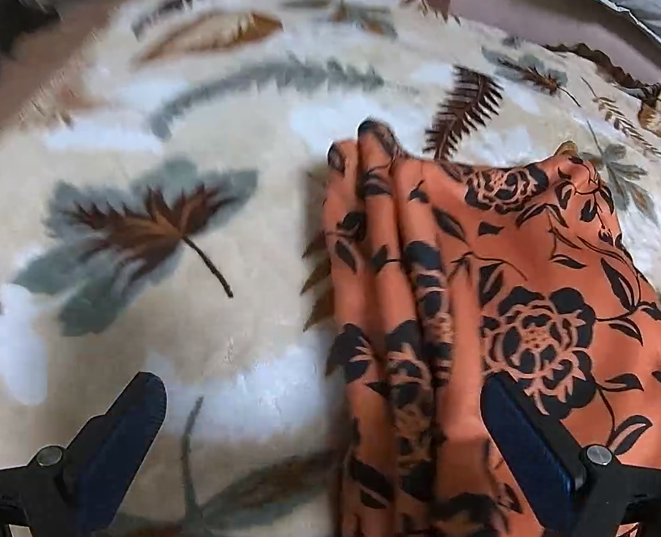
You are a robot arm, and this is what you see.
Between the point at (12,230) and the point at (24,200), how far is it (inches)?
About 1.1 inches.
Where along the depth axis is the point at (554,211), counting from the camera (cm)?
About 21.9 centimeters.
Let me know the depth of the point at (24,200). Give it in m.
About 0.210 meters.
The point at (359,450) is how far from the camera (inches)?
About 5.6 inches.
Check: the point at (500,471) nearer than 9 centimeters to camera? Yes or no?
No.
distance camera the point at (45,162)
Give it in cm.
About 23.3 centimeters.
